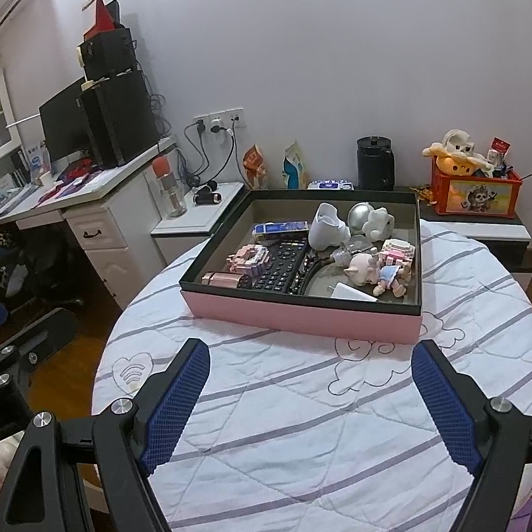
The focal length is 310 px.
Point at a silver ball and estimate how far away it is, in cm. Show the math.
Pixel: (357, 217)
Edge pixels: (351, 229), (366, 202)
Size in the image = sqrt((366 - 351)**2 + (229 - 202)**2) = 31 px
True size ~ 4.7 cm
Depth = focal length * true size / size in the image = 310 * 4.7 / 31 = 47.0 cm
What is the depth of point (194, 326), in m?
0.365
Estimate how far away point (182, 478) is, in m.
0.215
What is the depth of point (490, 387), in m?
0.247
